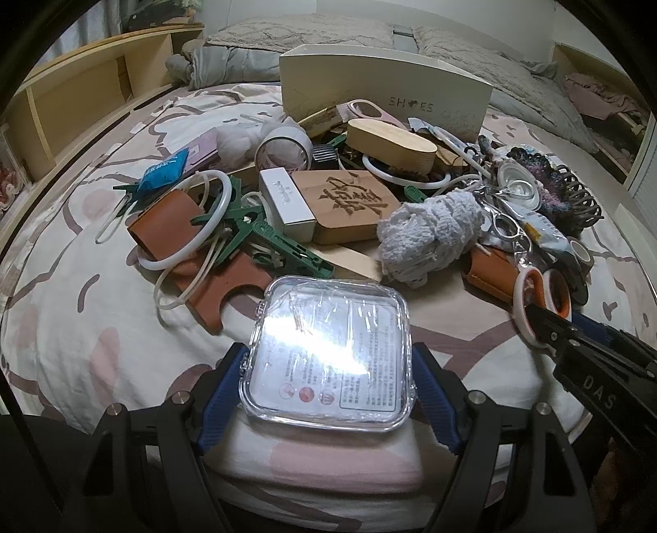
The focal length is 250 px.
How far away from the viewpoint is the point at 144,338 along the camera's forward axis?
4.36 inches

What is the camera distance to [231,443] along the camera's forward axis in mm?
88

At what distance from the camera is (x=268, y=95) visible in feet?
1.406

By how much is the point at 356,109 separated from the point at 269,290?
23.6 cm

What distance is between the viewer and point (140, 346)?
0.108 metres

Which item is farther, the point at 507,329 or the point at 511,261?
the point at 511,261

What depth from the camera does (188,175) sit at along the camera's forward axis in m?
0.197

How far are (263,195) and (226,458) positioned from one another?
15.7 cm

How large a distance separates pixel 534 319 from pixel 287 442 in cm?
15.9

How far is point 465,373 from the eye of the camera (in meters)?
0.114

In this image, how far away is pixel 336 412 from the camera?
0.305 ft

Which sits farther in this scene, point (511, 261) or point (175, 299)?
point (511, 261)

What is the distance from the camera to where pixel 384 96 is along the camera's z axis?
26.9 centimetres

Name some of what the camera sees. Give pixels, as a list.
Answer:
- clear plastic case (329,357)
- patterned bedspread (82,328)

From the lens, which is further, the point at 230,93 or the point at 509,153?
the point at 230,93

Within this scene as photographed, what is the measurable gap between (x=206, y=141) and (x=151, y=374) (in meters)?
0.224

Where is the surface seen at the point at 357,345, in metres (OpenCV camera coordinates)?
(0.014, 0.029, 0.110)

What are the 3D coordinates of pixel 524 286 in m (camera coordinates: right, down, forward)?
(0.131, 0.004, 0.129)
